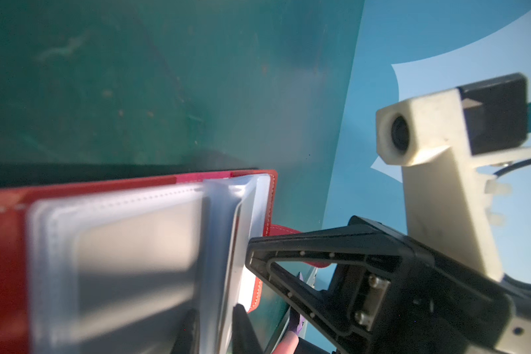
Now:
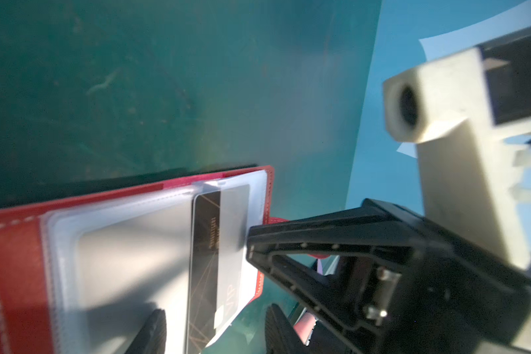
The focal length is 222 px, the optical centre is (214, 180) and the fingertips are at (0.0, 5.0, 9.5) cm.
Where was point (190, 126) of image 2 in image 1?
[183, 123]
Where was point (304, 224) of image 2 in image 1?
[303, 234]
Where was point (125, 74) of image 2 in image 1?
[101, 42]
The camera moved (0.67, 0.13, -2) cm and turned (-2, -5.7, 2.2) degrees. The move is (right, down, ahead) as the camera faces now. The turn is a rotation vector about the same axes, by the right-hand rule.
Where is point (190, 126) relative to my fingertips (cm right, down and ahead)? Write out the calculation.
Match in image 1: (183, 123)
Lens distortion: small
With the camera's turn undone = (183, 123) rotated by (2, 5.7, -2.2) degrees = (203, 116)
Disparity in x = 203 - 190 = 13 px
Pixels from centre = 203 - 214 = -11 px
Depth = (focal length * move right - pixels from centre * move ahead) / disparity = (222 * 0.67 - (-11) * (-2)) / 13 = (148.74 - 22) / 13 = 126.74 / 13 = 9.7 cm
Right of the camera: about -1.0 cm
Down from the camera: about -2.2 cm
Offset = (right, down, depth) - fingertips = (-1.0, -2.2, 9.7) - (0.0, 5.0, 9.5) = (-1.0, -7.2, 0.2) cm
Would closing now pinch that exact spot? no
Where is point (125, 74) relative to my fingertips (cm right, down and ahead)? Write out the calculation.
Match in image 1: (101, 42)
Lens distortion: small
With the camera's turn undone = (101, 42) rotated by (2, 5.7, -2.2) degrees = (120, 42)
Disparity in y = 42 - 74 = -32 px
Pixels from centre = 42 - 180 = -138 px
Depth = (focal length * move down - pixels from centre * move ahead) / disparity = (222 * 0.13 - (-138) * (-2)) / (-32) = (28.86 - 276) / (-32) = -247.14 / (-32) = 7.7 cm
Right of the camera: about -3.1 cm
Down from the camera: about -3.5 cm
Offset = (right, down, depth) - fingertips = (-3.1, -3.5, 7.7) - (0.0, 5.0, 9.5) = (-3.1, -8.5, -1.8) cm
Would closing now pinch that exact spot? no
